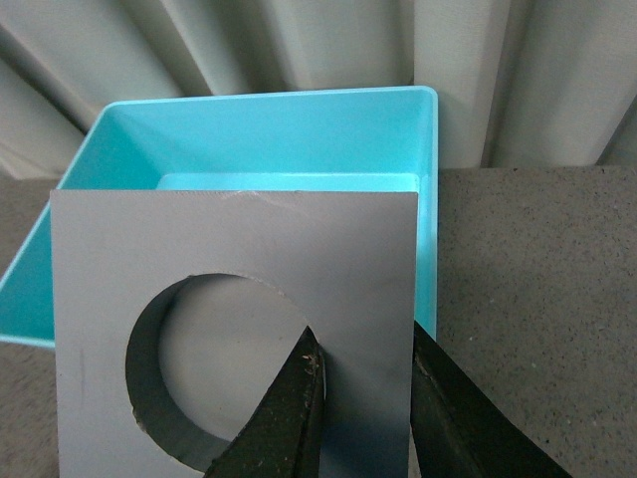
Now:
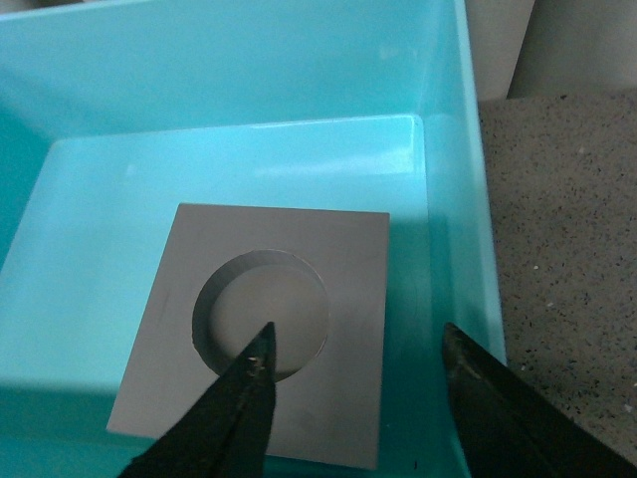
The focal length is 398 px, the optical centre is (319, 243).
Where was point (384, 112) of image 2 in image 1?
[393, 171]
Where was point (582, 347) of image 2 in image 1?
[508, 328]
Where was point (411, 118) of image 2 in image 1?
[412, 176]
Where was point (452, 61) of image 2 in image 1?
[427, 147]
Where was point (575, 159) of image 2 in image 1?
[518, 211]
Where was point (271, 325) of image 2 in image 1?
on the gripper
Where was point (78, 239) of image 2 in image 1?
hidden
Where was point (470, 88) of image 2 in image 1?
[431, 164]
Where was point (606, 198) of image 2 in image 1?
[535, 237]
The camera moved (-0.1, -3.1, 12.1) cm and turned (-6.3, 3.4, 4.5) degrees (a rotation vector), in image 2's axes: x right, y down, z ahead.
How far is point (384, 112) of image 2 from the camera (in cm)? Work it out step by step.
Same point in image 1: (393, 171)
Lens distortion: small
Corrected for the turn = (393, 171) rotated by (6.3, -3.4, -4.5) degrees = (363, 121)
Disparity in x = 363 - 384 = -21 px
Pixels from centre = 363 - 319 = 44 px
Depth = (focal length * move right - pixels from centre * move ahead) / disparity = (398 * (-0.1) - 44 * 12.1) / (-21) = (-39.8 - 532.4) / (-21) = -572.2 / (-21) = 27.2 cm
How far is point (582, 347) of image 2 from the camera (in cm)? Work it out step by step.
Same point in image 1: (508, 328)
Lens distortion: small
Corrected for the turn = (508, 328) rotated by (6.3, -3.4, -4.5) degrees = (481, 268)
Disparity in x = 481 - 582 = -101 px
Pixels from centre = 481 - 319 = 162 px
Depth = (focal length * move right - pixels from centre * move ahead) / disparity = (398 * (-0.1) - 162 * 12.1) / (-101) = (-39.8 - 1960.2) / (-101) = -2000 / (-101) = 19.8 cm
